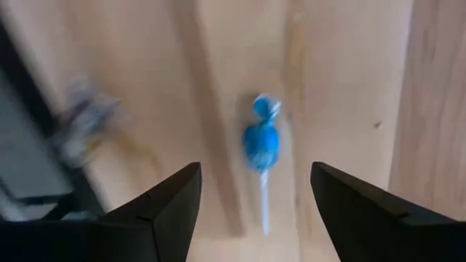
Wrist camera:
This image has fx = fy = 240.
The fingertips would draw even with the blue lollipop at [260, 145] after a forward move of 2 cm.
